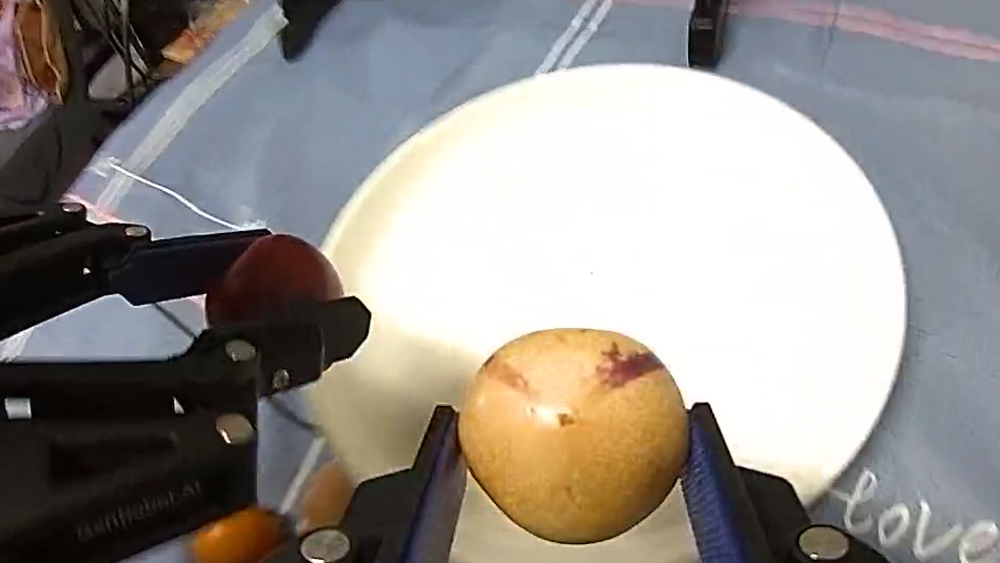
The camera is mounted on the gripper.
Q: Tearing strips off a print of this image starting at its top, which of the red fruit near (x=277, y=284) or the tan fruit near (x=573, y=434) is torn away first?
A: the red fruit
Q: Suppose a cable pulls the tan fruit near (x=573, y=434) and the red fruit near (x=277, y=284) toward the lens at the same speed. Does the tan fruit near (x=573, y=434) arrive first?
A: yes
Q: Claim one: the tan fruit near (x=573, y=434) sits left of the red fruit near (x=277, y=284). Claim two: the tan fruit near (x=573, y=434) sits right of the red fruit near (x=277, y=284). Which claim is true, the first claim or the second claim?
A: the second claim
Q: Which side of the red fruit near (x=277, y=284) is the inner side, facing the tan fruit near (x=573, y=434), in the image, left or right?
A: right
